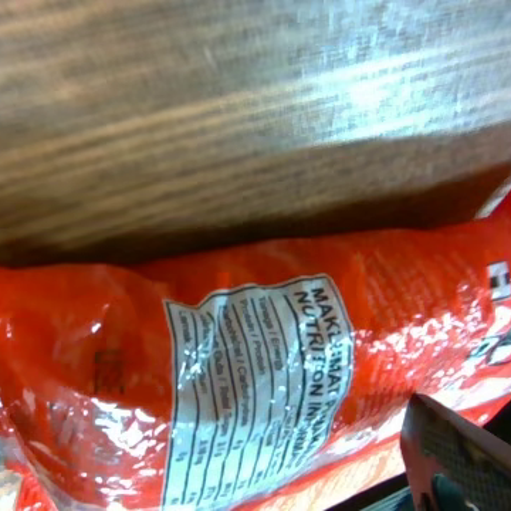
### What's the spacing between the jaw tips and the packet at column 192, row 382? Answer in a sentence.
The straight-line distance between the gripper tips and the packet is 3.1 cm.

